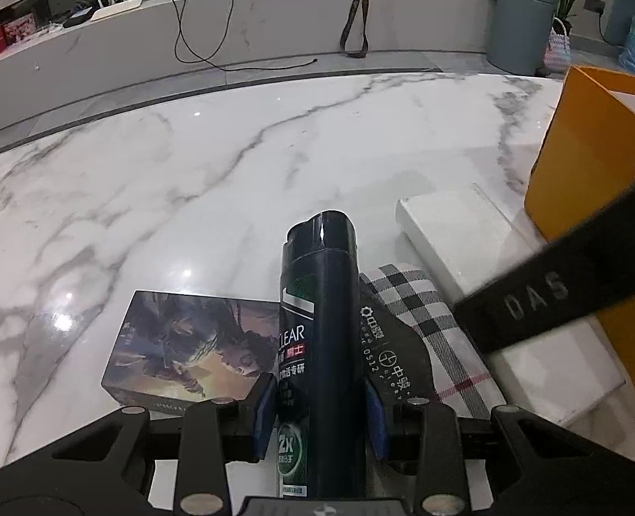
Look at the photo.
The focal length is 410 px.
I'd like the distance from the camera to the point at 118,381. No need to be exact. Reply in plain English. Answer: The camera is separated from the point at 118,381 by 0.16 m.
For this image, determine the depth of the point at 203,411. No need to be exact. Reply in plain English. Answer: The point at 203,411 has a depth from the camera of 0.09 m.
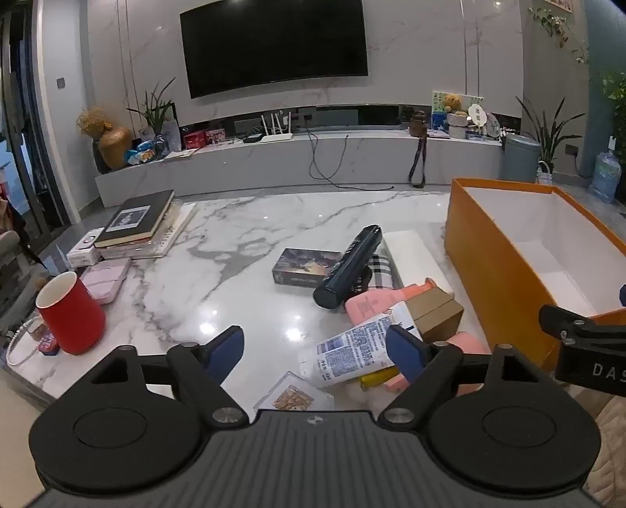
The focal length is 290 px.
I'd like the distance from the camera to the point at 375,334. No need to be exact. Reply in plain English. Answer: The camera is separated from the point at 375,334 by 0.25 m.
For this image, determine the depth of the point at 218,132. No need to be exact. Reply in plain English. Answer: The point at 218,132 has a depth from the camera of 1.88 m.
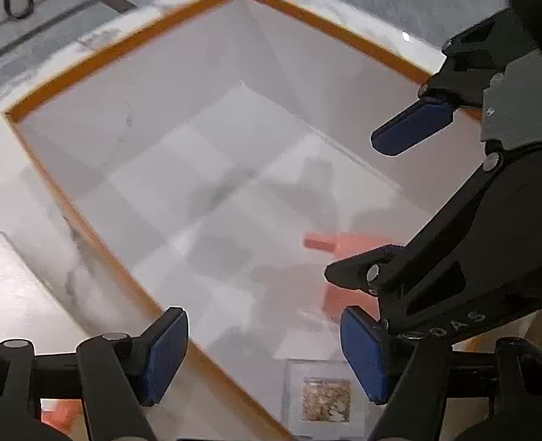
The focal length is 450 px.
I'd like the distance from the camera to the point at 125,114. No need to be exact. Reply in plain English. Answer: The camera is separated from the point at 125,114 by 0.33 m.
For this image, determine the depth of the point at 367,343. No need to be exact. Reply in plain English. Answer: The point at 367,343 has a depth from the camera of 0.11 m.
